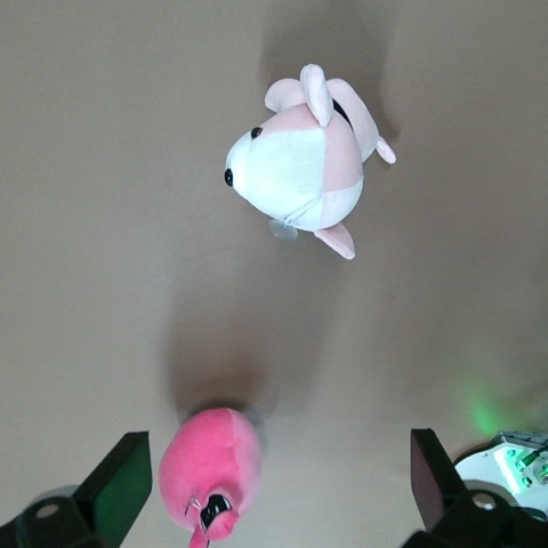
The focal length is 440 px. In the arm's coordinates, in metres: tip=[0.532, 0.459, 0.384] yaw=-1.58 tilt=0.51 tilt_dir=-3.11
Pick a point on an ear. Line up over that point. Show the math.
Ear: at (313, 80)
Spot straight below the gripper: (284, 188)
Offset right in the picture ≈ 0.023 m
Offset up in the picture ≈ 0.072 m
Picture right, in the arm's axes = (cos(yaw), sin(yaw)) = (cos(-1.58), sin(-1.58)) = (-0.009, -1.000)
Picture up, in the arm's axes = (-sin(yaw), cos(yaw)) = (1.000, -0.009)
Move = offset right × picture right + offset up × picture up = 0.023 × (-0.009, -1.000) + 0.072 × (1.000, -0.009) = (0.072, -0.024) m
New position = tip + move = (0.532, 0.459) + (0.072, -0.024) = (0.604, 0.435) m
Distance to move = √(0.072² + (-0.024)²) = 0.076 m
Lined up already (within 0.02 m)? 0.076 ≥ 0.02, so no
